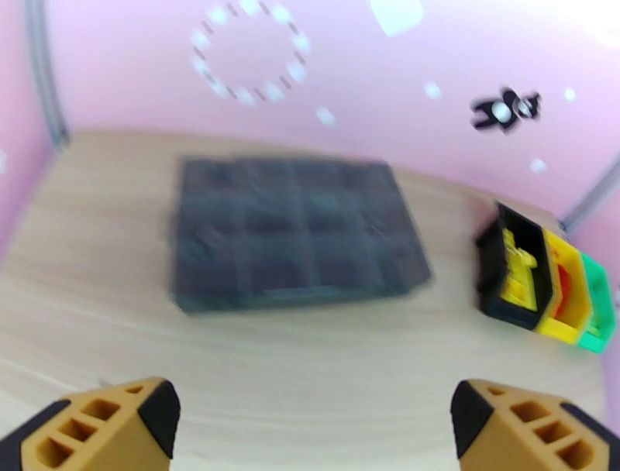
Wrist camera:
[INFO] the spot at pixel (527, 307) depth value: 41.4 cm
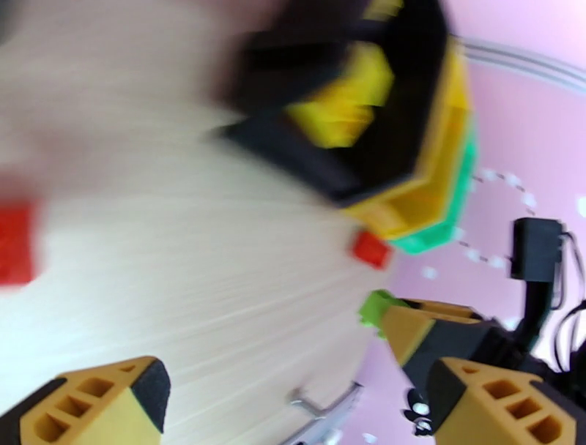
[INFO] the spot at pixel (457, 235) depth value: 49.2 cm
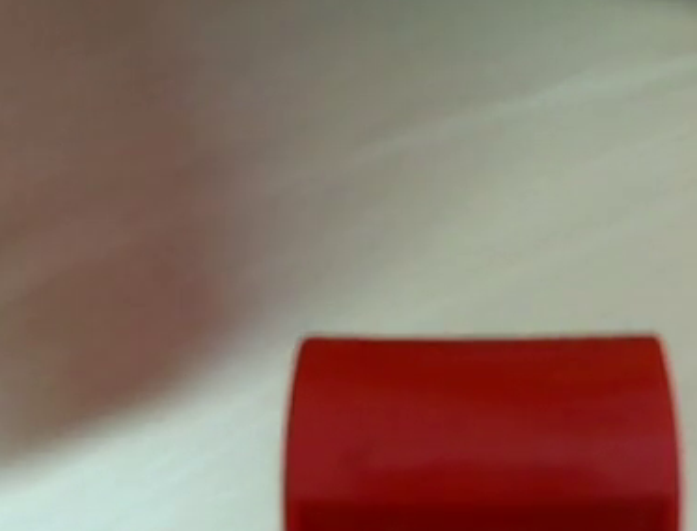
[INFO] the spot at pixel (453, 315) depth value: 13.6 cm
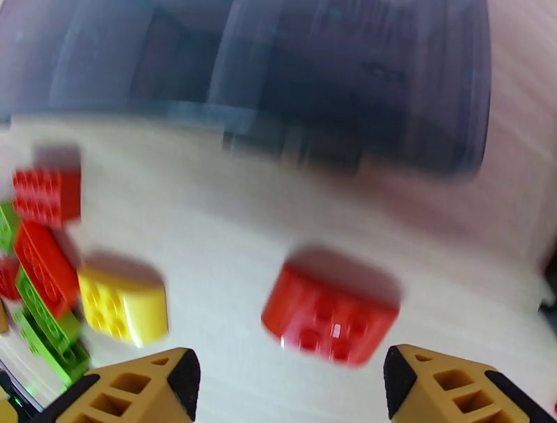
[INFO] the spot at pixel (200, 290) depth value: 14.6 cm
